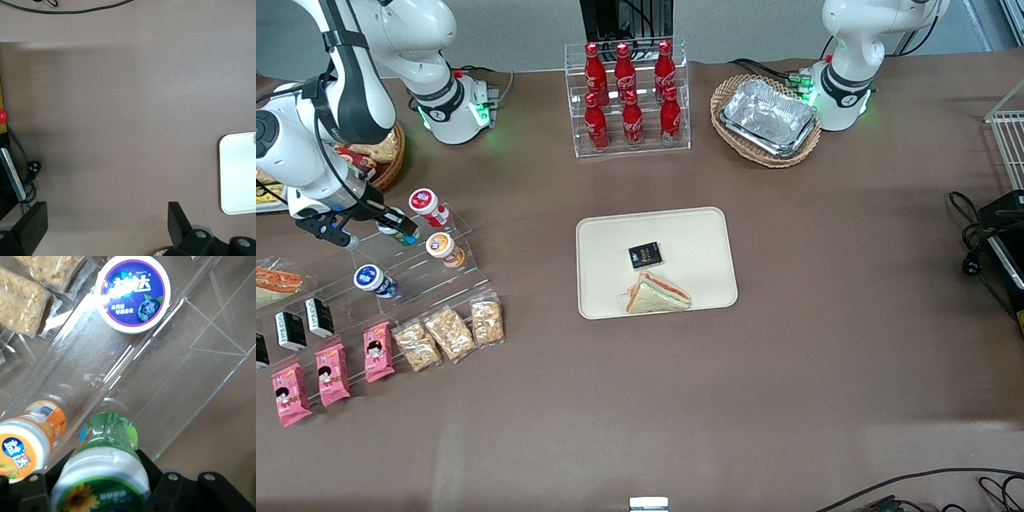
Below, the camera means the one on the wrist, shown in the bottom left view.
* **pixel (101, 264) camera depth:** 29.1cm
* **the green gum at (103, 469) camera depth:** 9.4cm
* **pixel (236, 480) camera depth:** 36.8cm
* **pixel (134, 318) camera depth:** 14.9cm
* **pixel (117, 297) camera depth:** 14.6cm
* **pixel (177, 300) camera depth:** 17.8cm
